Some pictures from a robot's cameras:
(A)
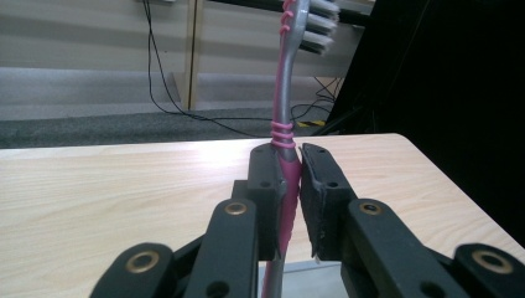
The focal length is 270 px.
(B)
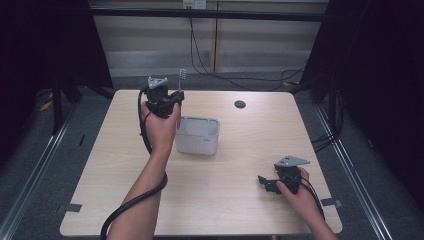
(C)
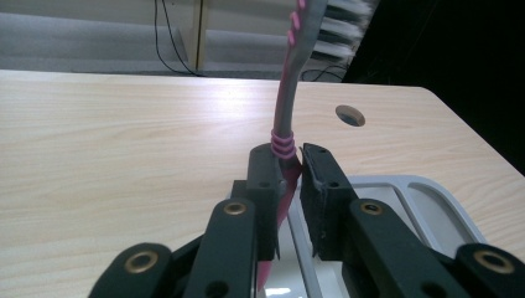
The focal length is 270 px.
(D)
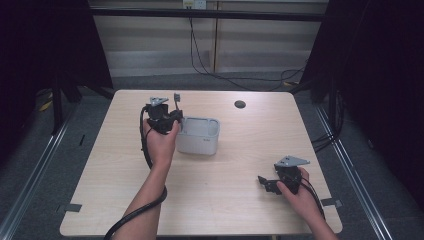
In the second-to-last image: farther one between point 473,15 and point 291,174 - Point 473,15.
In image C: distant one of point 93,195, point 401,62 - Point 401,62.
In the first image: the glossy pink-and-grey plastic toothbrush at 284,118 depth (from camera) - 101 mm.
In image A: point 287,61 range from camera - 98 mm.
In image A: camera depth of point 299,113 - 1968 mm.
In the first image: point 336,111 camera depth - 1731 mm.
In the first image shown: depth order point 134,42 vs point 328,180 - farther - Point 134,42.
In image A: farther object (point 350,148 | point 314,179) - Point 350,148.
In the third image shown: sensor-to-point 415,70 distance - 1216 mm.
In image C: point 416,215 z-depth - 156 mm.
